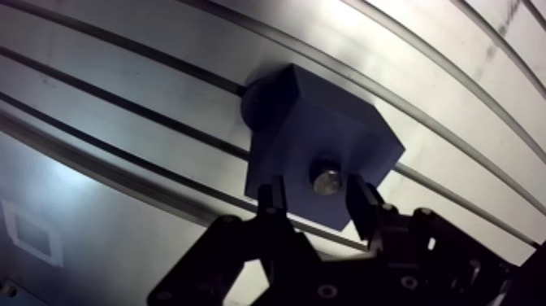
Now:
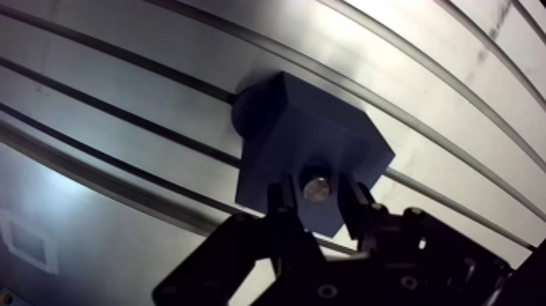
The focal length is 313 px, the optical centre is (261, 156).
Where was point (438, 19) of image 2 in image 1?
[447, 13]
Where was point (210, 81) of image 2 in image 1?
[218, 73]
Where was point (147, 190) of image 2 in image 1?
[154, 181]
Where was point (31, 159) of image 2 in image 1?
[36, 151]
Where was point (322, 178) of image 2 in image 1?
[332, 172]
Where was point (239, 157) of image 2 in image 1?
[247, 149]
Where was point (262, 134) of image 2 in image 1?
[271, 126]
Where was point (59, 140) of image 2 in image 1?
[65, 132]
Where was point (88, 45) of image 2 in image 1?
[95, 36]
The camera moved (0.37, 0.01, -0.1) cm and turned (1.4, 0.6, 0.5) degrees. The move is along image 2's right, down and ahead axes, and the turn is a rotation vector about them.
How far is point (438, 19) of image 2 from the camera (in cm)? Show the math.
Same point in image 1: (447, 13)
Lens distortion: too large to triangulate
Depth ≈ 19.6 cm
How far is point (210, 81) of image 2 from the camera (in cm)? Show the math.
Same point in image 1: (218, 73)
Lens distortion: small
Without the rotation = (218, 73) rotated by (-1.4, -0.6, -0.5) degrees = (214, 81)
Shift in x = 214 − 210 = 4 px, too small to triangulate
Depth ≈ 22.8 cm
